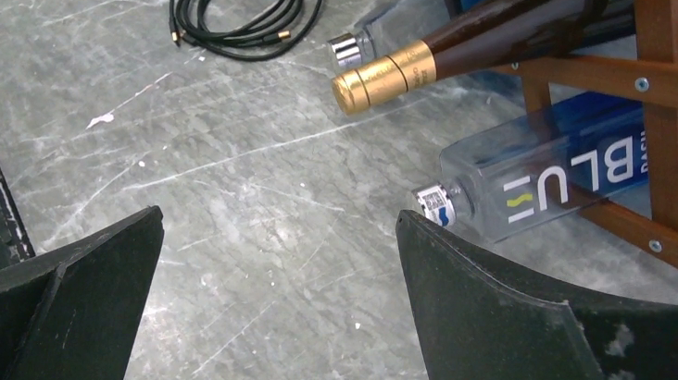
**Question:** In normalised coordinates running from -1 at the right edge to +1 at the left edge, is the wine rack near (x=641, y=79)'s horizontal coordinate negative or positive?
**Answer:** negative

**Question:** If the robot shifts sideways to the camera's right, does it go away from or toward the wine rack near (x=641, y=79)?
**Answer:** toward

**Question:** To fix the centring error on the wine bottle near (x=558, y=11), should the camera be rotated right or left?
**Answer:** right

